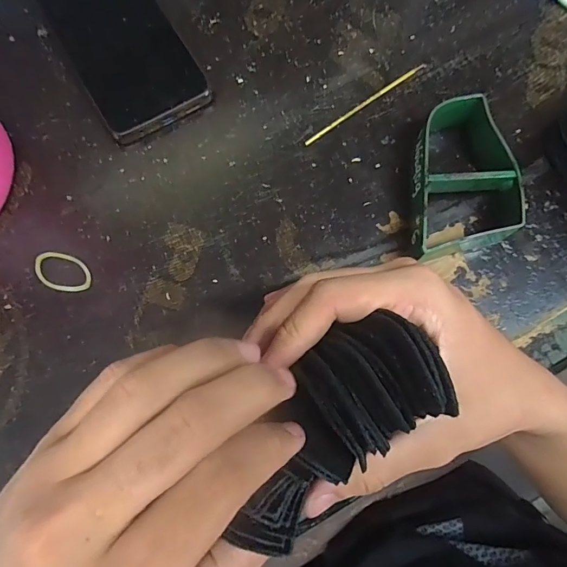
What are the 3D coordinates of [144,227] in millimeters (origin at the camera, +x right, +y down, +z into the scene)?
(-88, -35, 259)

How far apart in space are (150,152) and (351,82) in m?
0.15

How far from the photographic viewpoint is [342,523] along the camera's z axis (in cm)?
45.1

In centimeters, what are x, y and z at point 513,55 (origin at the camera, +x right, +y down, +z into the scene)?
(16.8, -16.6, 30.0)

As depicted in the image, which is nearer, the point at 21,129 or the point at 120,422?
the point at 120,422

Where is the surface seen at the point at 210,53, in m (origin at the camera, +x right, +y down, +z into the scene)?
(-0.052, -0.163, 0.291)

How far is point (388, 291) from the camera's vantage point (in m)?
0.17

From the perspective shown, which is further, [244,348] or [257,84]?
[257,84]

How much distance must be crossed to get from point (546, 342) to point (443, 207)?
38.9 cm

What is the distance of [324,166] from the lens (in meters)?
0.27

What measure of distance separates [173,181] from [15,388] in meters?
0.15

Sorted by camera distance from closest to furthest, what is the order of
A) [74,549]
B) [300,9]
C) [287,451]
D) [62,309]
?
1. [74,549]
2. [287,451]
3. [62,309]
4. [300,9]

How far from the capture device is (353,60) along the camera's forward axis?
0.963 ft

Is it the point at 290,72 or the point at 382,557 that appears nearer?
the point at 290,72

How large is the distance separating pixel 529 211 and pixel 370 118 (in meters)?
0.12

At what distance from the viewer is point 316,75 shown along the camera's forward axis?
291 mm

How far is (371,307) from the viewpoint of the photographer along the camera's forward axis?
0.552 ft

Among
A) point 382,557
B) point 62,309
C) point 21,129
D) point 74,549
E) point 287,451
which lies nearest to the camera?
point 74,549

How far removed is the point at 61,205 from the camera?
261mm

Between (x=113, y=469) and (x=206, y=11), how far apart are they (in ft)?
1.02

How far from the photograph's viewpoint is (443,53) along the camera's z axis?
0.980ft

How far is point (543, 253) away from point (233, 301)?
19.7 cm

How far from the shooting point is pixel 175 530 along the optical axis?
0.12 m
